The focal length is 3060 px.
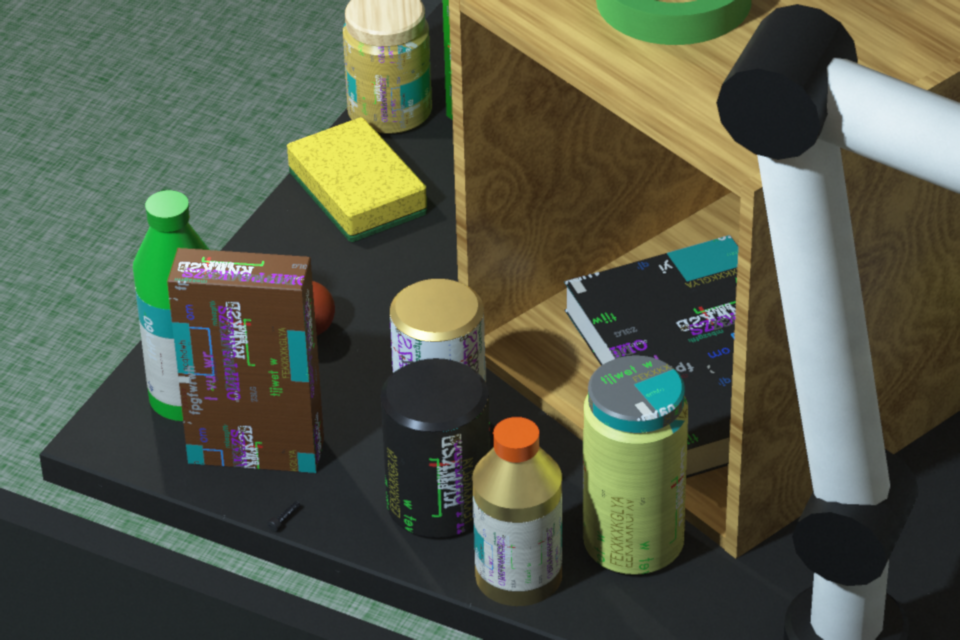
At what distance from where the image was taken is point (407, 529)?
7.041ft

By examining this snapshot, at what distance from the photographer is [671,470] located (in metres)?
2.056

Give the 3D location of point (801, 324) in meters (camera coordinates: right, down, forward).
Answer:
(0.194, 0.003, 1.852)

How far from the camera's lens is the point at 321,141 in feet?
8.022

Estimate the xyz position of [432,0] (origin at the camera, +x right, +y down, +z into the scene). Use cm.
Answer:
(-6.0, -40.2, 385.4)

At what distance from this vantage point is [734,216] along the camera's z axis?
2391 mm

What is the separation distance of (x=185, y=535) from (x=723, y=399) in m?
1.234

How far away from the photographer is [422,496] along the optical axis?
6.945ft

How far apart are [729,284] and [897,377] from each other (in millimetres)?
185

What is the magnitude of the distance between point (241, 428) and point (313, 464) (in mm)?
59

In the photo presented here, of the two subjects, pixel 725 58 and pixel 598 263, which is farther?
pixel 598 263

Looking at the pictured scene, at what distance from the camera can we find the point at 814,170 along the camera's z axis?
178.1 centimetres

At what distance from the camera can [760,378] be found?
6.653ft

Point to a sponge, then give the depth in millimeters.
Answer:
(357,179), 2407 millimeters

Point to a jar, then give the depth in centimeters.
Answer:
(635, 464), 204.0 centimeters

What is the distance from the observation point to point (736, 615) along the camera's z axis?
6.841 ft

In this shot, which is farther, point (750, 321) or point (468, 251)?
point (468, 251)

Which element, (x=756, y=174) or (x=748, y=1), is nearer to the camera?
(x=756, y=174)

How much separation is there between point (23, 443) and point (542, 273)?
1.266 metres
